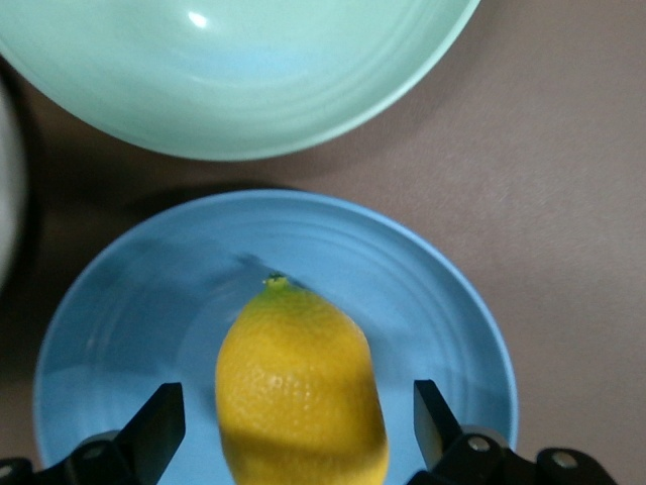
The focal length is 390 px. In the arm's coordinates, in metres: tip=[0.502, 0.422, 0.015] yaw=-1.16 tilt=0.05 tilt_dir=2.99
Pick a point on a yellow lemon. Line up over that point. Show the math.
Yellow lemon: at (301, 389)
Going straight down, the gripper lands at: (299, 386)
Offset right in the picture ≈ 0.005 m
Offset up in the picture ≈ 0.021 m
Picture right, in the arm's axes = (cos(yaw), sin(yaw)) = (cos(-1.16), sin(-1.16)) = (0.399, -0.917)
Picture up, in the arm's axes = (-sin(yaw), cos(yaw)) = (0.917, 0.399)
Move = offset right · picture right + offset up · picture up = 0.005 · (0.399, -0.917) + 0.021 · (0.917, 0.399) = (0.021, 0.004) m
Goal = tip + move = (0.502, 0.422) + (0.021, 0.004) = (0.523, 0.426) m
Distance to move = √(0.021² + 0.004²) = 0.021 m
Lined up already (within 0.02 m)? 0.021 ≥ 0.02, so no
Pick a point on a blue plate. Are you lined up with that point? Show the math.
Blue plate: at (131, 322)
Going straight down, the gripper lands at: (299, 386)
Offset right in the picture ≈ -0.068 m
Offset up in the picture ≈ 0.029 m
Picture right, in the arm's axes = (cos(yaw), sin(yaw)) = (cos(-1.16), sin(-1.16)) = (0.399, -0.917)
Picture up, in the arm's axes = (-sin(yaw), cos(yaw)) = (0.917, 0.399)
Move = offset right · picture right + offset up · picture up = -0.068 · (0.399, -0.917) + 0.029 · (0.917, 0.399) = (-0.001, 0.074) m
Goal = tip + move = (0.502, 0.422) + (-0.001, 0.074) = (0.501, 0.496) m
Distance to move = √((-0.001)² + 0.074²) = 0.074 m
Lined up (within 0.02 m)? 0.074 ≥ 0.02, so no
